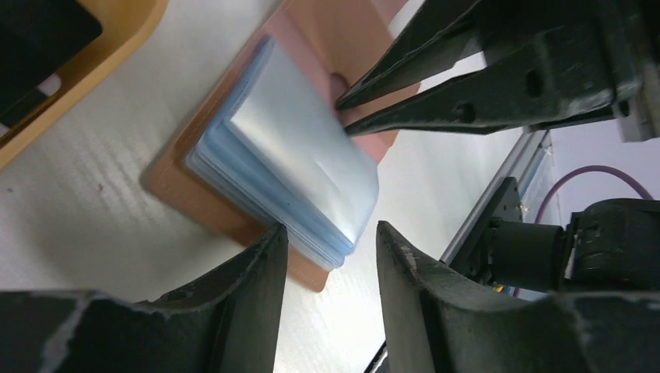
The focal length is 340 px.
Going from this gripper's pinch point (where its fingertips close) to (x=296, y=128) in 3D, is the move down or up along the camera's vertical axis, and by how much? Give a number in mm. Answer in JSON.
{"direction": "up", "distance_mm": 45}

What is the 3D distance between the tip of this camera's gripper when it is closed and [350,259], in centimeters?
5.9

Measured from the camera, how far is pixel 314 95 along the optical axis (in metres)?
0.170

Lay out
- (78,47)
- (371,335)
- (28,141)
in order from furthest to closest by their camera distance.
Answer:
(371,335) > (78,47) > (28,141)

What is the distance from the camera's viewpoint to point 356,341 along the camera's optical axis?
20.6 centimetres

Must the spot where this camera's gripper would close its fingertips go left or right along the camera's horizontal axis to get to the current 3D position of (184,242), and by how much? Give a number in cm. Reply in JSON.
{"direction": "left", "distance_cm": 5.7}

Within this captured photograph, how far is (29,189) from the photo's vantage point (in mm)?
99

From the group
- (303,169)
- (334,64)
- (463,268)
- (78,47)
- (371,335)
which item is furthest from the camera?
(463,268)

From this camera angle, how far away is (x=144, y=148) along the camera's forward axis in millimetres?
121

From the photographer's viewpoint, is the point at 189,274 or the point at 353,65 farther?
the point at 353,65

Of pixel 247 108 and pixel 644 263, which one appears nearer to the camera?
pixel 247 108

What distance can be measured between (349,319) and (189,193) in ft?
0.407

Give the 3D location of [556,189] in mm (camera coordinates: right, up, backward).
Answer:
(351, -3, -529)

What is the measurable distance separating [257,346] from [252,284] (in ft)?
0.054

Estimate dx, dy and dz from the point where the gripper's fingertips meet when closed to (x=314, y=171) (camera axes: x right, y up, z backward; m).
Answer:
(-0.008, 0.026, -0.009)

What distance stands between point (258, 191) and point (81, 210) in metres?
0.060

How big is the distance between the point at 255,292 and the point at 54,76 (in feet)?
0.269

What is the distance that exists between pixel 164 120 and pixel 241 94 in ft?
0.099

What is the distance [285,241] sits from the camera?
132 mm

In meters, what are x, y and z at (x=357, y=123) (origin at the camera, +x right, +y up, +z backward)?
(0.012, 0.033, -0.175)

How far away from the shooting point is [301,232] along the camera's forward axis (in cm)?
15.9

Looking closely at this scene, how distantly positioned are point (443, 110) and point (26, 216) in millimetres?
142

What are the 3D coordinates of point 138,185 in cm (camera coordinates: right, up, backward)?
(-7.1, 0.1, -12.0)

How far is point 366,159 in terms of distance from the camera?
7.74 inches

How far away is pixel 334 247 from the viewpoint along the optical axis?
17.1 centimetres

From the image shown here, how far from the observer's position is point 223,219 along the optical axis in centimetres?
14.0

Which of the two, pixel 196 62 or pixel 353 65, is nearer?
pixel 196 62
